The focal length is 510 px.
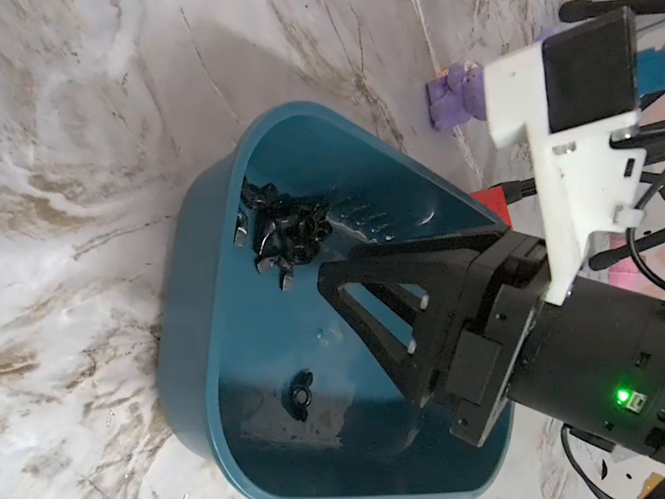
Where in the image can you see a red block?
(494, 202)

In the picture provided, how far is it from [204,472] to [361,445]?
11.6cm

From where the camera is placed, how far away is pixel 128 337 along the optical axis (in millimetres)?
221

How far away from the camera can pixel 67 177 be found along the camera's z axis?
0.210 metres

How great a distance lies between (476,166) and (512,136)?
259 mm

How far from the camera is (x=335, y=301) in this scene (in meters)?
0.263

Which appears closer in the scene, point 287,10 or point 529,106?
point 529,106

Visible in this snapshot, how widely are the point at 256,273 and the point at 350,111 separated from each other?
0.132 meters

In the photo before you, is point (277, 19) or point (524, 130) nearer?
point (524, 130)

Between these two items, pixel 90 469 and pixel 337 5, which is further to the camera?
pixel 337 5

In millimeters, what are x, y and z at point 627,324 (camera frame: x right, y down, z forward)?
(105, 28, 208)

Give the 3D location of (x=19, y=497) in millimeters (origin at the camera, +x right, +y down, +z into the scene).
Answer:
(-127, 94, 176)

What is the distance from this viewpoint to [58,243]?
203mm

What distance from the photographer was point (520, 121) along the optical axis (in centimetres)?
21.0

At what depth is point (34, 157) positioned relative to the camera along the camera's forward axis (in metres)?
0.201

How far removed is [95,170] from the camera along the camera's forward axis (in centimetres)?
22.0

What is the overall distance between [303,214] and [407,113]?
146 mm

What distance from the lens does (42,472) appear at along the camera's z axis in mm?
184
